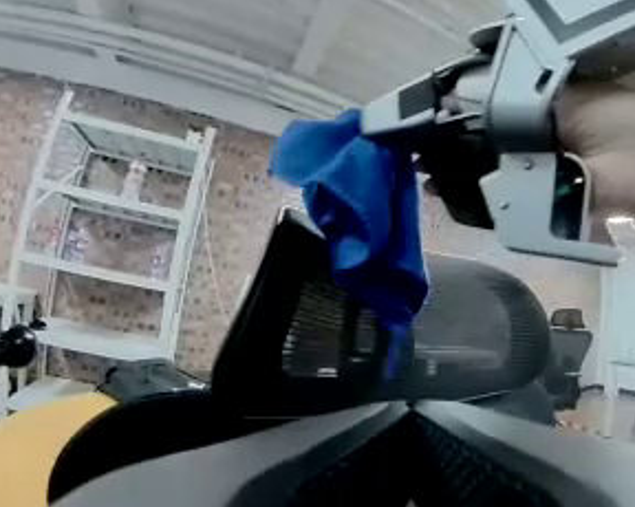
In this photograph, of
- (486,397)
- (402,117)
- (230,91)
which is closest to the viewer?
(402,117)

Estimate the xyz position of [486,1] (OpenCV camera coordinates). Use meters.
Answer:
(0.951, -1.558, 1.533)

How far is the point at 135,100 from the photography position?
8.174ft

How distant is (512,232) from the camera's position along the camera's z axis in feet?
0.456

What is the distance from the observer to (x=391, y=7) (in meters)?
1.815

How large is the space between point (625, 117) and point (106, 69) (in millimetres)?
3281

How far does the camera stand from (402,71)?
7.935 ft

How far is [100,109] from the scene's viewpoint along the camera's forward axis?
7.936ft

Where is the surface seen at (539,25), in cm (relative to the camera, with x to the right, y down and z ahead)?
(8.9, -9.8, 10.2)

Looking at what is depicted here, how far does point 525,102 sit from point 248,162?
2.767 metres

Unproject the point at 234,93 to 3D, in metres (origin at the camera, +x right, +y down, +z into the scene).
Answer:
(-0.734, -1.317, 2.674)

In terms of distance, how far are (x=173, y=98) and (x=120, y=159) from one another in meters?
0.632

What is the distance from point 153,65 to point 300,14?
4.156 ft

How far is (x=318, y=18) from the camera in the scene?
178.0 cm

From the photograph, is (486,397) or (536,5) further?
(486,397)

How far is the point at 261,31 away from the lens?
2.330 meters

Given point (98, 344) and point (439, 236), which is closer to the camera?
point (98, 344)

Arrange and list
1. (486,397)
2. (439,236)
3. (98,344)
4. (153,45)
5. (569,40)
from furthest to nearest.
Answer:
(439,236)
(153,45)
(98,344)
(486,397)
(569,40)

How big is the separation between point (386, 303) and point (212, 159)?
267.6cm

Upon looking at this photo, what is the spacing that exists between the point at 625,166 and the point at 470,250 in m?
3.545

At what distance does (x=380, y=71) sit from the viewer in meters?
2.489

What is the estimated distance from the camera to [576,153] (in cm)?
12.0

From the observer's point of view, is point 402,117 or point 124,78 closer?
point 402,117
